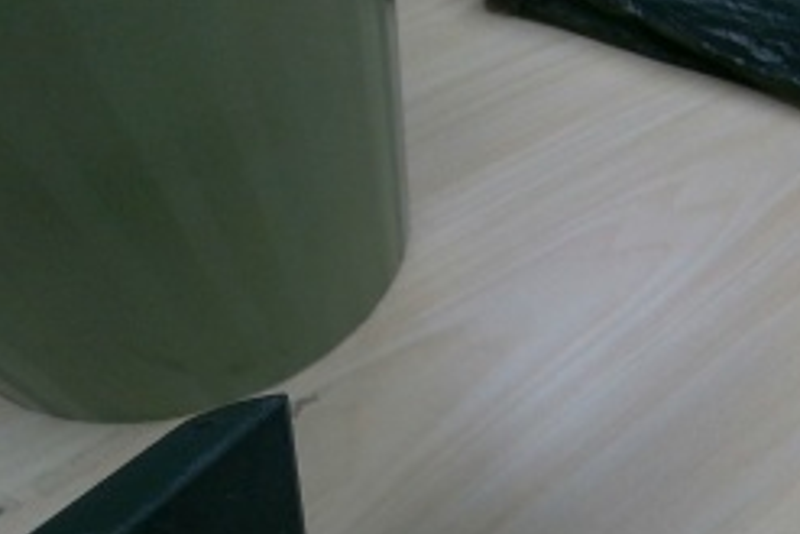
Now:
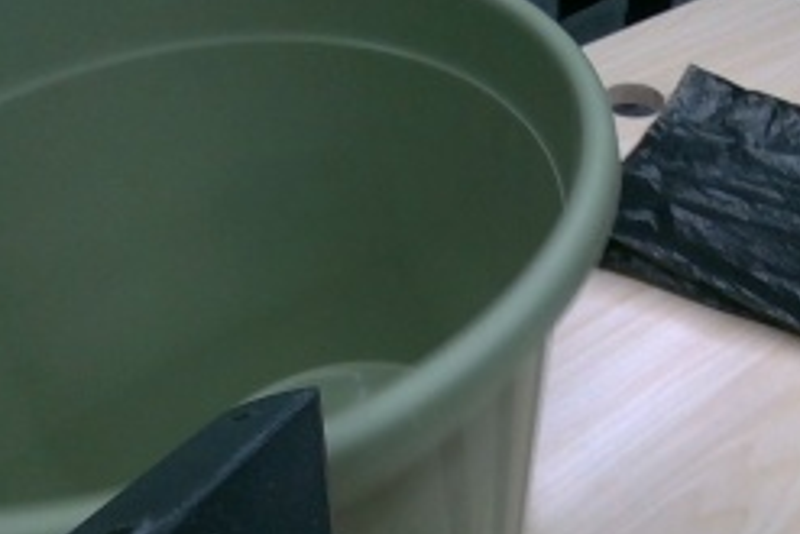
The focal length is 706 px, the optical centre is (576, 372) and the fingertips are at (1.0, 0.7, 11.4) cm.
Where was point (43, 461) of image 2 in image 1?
out of view
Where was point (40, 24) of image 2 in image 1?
out of view
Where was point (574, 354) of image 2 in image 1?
[475, 97]
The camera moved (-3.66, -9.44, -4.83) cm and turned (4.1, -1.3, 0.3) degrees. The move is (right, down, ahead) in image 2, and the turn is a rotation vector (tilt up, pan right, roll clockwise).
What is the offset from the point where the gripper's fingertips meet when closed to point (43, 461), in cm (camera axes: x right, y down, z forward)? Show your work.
Same point in image 1: out of view, so can't triangulate
Depth ~ 25.9 cm
Right of the camera ~ -19.8 cm
Down from the camera ~ 3.3 cm
Offset = (right, down, depth) - fingertips = (-19.8, 3.3, 25.9) - (1.0, 0.7, 11.4) = (-20.8, 2.6, 14.5) cm
Between the fingers? no
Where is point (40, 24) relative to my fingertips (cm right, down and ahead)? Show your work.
Same point in image 1: out of view, so can't triangulate
Depth ~ 22.9 cm
Right of the camera ~ -17.6 cm
Down from the camera ~ -11.5 cm
Offset = (right, down, depth) - fingertips = (-17.6, -11.5, 22.9) - (1.0, 0.7, 11.4) = (-18.6, -12.2, 11.5) cm
Between the fingers? no
